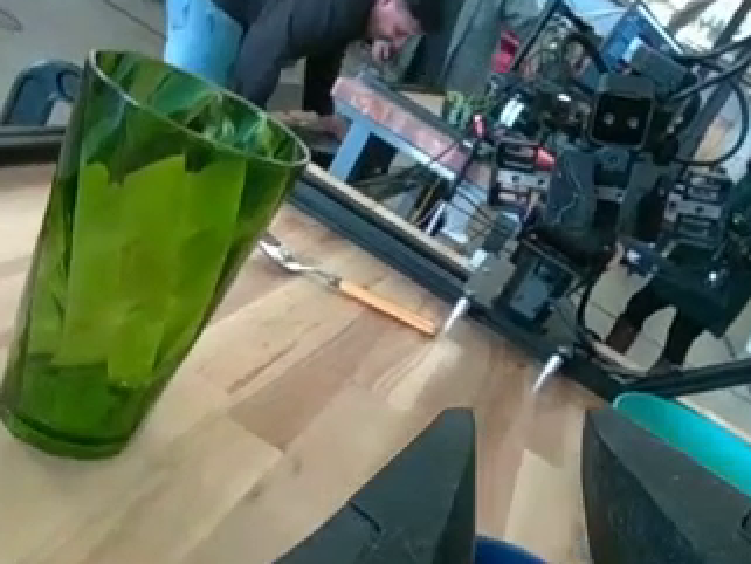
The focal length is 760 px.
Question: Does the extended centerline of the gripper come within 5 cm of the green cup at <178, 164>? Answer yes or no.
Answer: no

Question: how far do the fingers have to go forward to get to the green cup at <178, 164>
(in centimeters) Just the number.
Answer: 17.8

